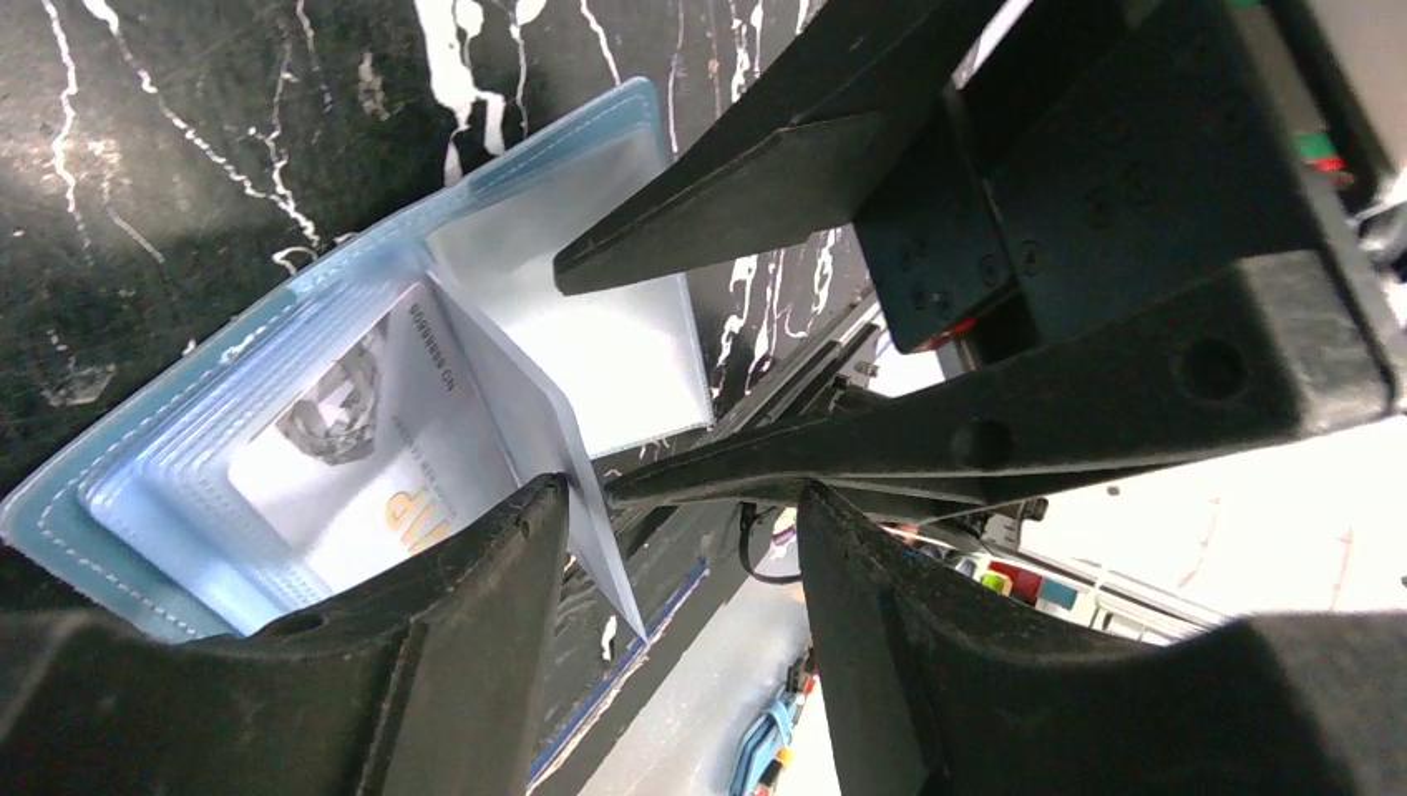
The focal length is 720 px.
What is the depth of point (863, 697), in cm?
9.2
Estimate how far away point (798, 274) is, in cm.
37.7
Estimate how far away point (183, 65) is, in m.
0.110
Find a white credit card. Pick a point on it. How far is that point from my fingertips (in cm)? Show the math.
Where the fingertips would meet: pixel (679, 490), depth ≈ 14.9 cm
White credit card: pixel (374, 471), depth ≈ 14.9 cm
Ahead = object depth − fingertip depth = 14.9 − 14.9 = 0.0 cm
Right of the fingertips ≈ -6.4 cm
Down from the fingertips ≈ -0.4 cm
Straight-line distance = √(ahead² + right² + down²) = √(0.0² + (-6.4)² + (-0.4)²) = 6.4 cm
